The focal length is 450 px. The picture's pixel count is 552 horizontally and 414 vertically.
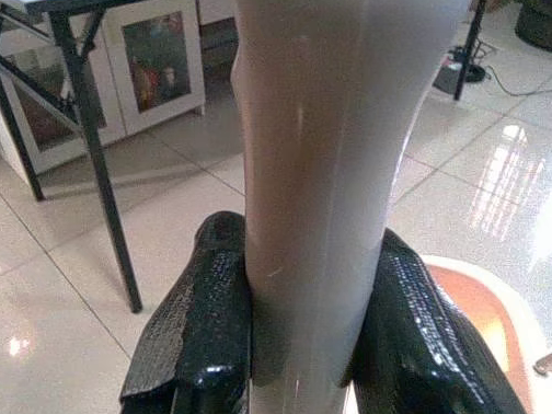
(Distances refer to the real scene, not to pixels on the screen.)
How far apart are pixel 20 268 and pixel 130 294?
1.171ft

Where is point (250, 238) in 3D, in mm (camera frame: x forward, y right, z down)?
(65, -4, 5)

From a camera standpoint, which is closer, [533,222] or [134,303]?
[134,303]

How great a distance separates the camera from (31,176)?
123.3 cm

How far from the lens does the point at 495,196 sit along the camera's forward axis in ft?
4.03

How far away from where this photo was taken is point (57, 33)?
0.60 metres

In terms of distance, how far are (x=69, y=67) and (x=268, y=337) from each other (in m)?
0.69

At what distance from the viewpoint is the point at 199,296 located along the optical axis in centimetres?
6.3

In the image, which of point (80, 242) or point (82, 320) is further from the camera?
point (80, 242)

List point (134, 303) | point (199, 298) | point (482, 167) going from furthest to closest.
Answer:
1. point (482, 167)
2. point (134, 303)
3. point (199, 298)

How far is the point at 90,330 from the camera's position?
2.961 ft

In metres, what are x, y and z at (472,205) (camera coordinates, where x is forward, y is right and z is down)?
(1.198, 0.519, -0.005)

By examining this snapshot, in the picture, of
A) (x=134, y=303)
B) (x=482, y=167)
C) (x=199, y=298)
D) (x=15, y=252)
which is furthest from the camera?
(x=482, y=167)

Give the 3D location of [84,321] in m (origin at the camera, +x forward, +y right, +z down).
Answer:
(0.918, -0.397, 0.238)

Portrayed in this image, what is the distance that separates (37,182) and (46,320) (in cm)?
48.7

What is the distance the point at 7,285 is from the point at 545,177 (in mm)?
1445

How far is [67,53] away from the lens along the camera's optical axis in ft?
2.09

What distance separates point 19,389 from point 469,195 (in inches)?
45.11

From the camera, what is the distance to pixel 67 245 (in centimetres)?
110.7

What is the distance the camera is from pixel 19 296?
991mm

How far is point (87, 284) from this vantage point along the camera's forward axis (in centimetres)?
99.2

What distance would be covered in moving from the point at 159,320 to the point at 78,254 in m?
1.11

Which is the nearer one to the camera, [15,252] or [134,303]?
[134,303]
